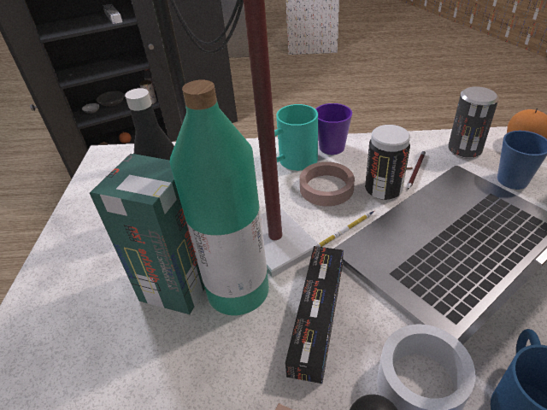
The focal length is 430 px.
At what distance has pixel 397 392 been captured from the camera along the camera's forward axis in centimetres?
44.2

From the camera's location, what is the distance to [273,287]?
61.6cm

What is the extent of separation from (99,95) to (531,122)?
2.40 metres

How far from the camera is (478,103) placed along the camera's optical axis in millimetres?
734

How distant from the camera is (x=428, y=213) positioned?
69.0 centimetres

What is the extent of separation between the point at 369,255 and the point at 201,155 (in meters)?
0.32

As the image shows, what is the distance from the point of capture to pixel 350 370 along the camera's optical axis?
1.688 feet

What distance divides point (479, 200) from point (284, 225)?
33.4 centimetres

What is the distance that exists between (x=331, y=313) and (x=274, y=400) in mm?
120

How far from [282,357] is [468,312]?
24.9 cm

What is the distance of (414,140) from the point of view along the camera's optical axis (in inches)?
34.26

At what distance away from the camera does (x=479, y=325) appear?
0.46 meters

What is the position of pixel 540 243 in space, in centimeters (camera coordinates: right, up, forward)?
(40.3, -5.9, 62.4)

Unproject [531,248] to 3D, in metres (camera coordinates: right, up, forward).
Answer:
(0.385, -0.065, 0.618)

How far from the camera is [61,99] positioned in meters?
2.17

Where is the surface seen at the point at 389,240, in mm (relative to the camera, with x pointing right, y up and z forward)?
(179, -55, 652)

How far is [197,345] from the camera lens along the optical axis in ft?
1.83

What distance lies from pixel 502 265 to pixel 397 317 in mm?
180
